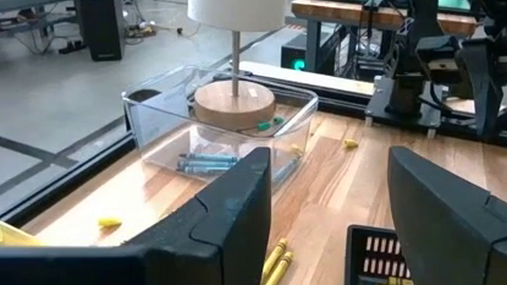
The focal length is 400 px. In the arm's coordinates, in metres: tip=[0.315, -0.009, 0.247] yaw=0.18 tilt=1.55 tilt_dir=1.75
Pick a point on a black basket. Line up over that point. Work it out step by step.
Black basket: pixel (374, 256)
Where the gripper would land: below the image
Gap right in the image ≈ 0.082 m
Gap up in the image ≈ 0.216 m
Image right, in the arm's axes = (cos(yaw), sin(yaw)) = (cos(0.18), sin(0.18)) = (0.984, 0.179)
Image up, in the arm's axes = (-sin(yaw), cos(yaw)) = (-0.179, 0.984)
Move = gap right * image right + gap up * image up = 0.082 * (0.984, 0.179) + 0.216 * (-0.179, 0.984) = (0.042, 0.227) m
Goal = tip + move = (0.315, -0.009) + (0.042, 0.227) = (0.357, 0.218) m
Length of the move = sqrt(0.042^2 + 0.227^2) = 0.231 m
Lined up before moving (within 0.02 m)? 0.231 >= 0.02, so no
